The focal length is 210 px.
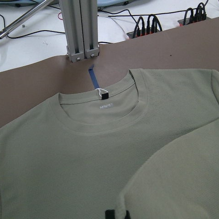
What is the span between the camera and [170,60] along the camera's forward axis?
477mm

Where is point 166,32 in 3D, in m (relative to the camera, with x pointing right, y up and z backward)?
(0.138, 0.186, -0.520)

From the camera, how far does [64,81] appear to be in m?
0.440

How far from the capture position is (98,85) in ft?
1.436

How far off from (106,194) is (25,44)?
0.519 metres

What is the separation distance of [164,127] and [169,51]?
196mm

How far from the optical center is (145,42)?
1.653 ft

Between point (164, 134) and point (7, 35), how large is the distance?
0.570 meters

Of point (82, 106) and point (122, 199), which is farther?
point (82, 106)

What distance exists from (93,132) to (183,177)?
165 millimetres

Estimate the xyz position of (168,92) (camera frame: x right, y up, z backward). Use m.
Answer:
(0.118, 0.036, -0.433)

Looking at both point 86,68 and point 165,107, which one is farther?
point 86,68

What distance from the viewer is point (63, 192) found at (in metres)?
0.330

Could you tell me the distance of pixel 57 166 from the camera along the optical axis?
35.2cm

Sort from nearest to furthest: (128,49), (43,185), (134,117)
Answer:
(43,185) → (134,117) → (128,49)

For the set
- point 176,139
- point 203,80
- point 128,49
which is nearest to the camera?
point 176,139

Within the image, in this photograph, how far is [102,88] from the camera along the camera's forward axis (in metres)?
0.435

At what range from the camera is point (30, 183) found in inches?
13.25

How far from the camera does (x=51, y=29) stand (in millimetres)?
673

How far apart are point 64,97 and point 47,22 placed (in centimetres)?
39.1

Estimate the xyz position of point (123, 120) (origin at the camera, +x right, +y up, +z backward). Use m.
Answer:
(0.026, -0.021, -0.398)

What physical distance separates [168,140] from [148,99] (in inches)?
3.56

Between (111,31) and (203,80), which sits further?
(111,31)
